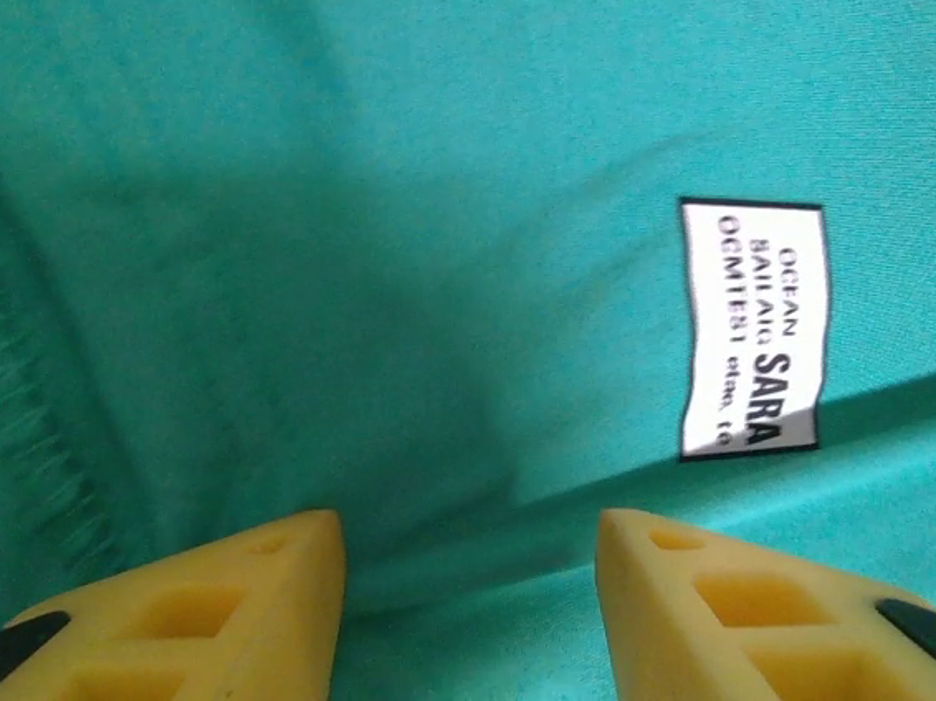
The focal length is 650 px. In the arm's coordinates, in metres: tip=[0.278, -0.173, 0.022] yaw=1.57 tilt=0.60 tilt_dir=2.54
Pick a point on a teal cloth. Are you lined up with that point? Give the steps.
Teal cloth: at (303, 217)
Where the gripper would land if lowered straight down: (442, 518)
Error right in the image ≈ -0.022 m
Error up in the image ≈ 0.049 m
Image right, in the arm's axes = (cos(yaw), sin(yaw)) = (cos(1.57), sin(1.57)) = (0.001, 1.000)
Image up, in the arm's axes = (-sin(yaw), cos(yaw)) = (-1.000, 0.001)
Move = error right × image right + error up × image up = -0.022 × (0.001, 1.000) + 0.049 × (-1.000, 0.001) = (-0.049, -0.022) m
New position = tip + move = (0.278, -0.173) + (-0.049, -0.022) = (0.229, -0.195) m
Length of the move = √((-0.049)² + (-0.022)²) = 0.054 m
Lined up (within 0.02 m)? 0.054 ≥ 0.02, so no
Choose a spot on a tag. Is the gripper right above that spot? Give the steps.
Tag: at (758, 275)
Where the gripper would land if lowered straight down: (442, 518)
Error right in the image ≈ 0.060 m
Error up in the image ≈ 0.040 m
Image right, in the arm's axes = (cos(yaw), sin(yaw)) = (cos(1.57), sin(1.57)) = (0.001, 1.000)
Image up, in the arm's axes = (-sin(yaw), cos(yaw)) = (-1.000, 0.001)
Move = error right × image right + error up × image up = 0.060 × (0.001, 1.000) + 0.040 × (-1.000, 0.001) = (-0.040, 0.060) m
New position = tip + move = (0.278, -0.173) + (-0.040, 0.060) = (0.238, -0.113) m
Length of the move = √((-0.040)² + 0.060²) = 0.072 m
Lined up (within 0.02 m)? 0.072 ≥ 0.02, so no
